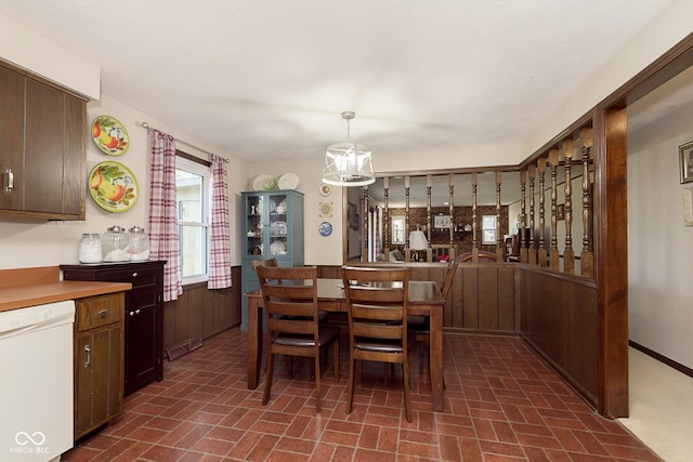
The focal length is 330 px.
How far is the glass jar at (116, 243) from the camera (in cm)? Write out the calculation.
Edge pixels: (115, 225), (115, 262)
True size ≈ 30.1 cm
Size in the image = 262 - 225 = 37 px
Depth = focal length · true size / size in the image = 330 · 30.1 / 37 = 268.5 cm
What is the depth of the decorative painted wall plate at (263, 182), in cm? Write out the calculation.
Edge pixels: (251, 182), (276, 182)
True size ≈ 35.9 cm
Size in the image = 276 - 251 = 25 px
Depth = focal length · true size / size in the image = 330 · 35.9 / 25 = 473.9 cm
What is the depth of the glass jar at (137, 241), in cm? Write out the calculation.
Edge pixels: (139, 226), (138, 261)
True size ≈ 29.6 cm
Size in the image = √((139 - 138)² + (261 - 226)²) = 35 px
Depth = focal length · true size / size in the image = 330 · 29.6 / 35 = 279.1 cm
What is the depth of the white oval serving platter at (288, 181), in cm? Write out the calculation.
Edge pixels: (276, 181), (300, 181)
True size ≈ 33.3 cm
Size in the image = 300 - 276 = 24 px
Depth = focal length · true size / size in the image = 330 · 33.3 / 24 = 457.9 cm
